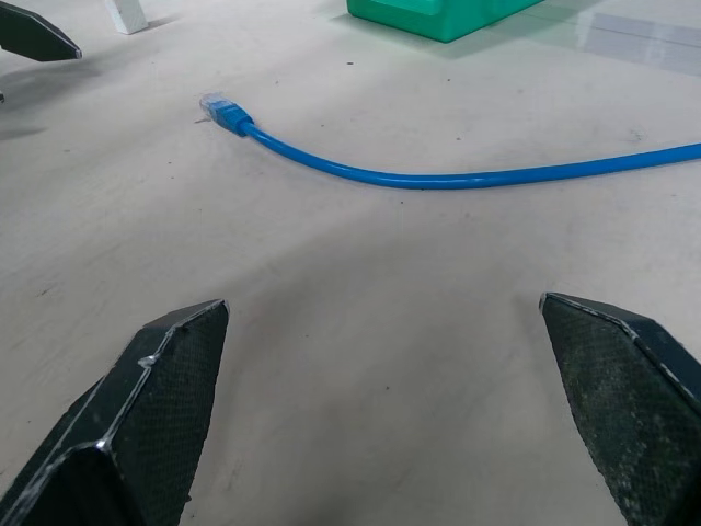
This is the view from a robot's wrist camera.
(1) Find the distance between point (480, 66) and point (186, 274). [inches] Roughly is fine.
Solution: 7 inches or so.
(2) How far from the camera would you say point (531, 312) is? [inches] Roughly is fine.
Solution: 4 inches or so.
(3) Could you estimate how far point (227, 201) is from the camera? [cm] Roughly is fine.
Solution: Point (227, 201) sits about 16 centimetres away.
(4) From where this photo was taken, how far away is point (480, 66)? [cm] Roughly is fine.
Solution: The camera is 21 centimetres from point (480, 66).
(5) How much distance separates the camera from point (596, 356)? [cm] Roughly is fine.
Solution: About 8 centimetres.
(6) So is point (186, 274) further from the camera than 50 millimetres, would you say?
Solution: Yes.
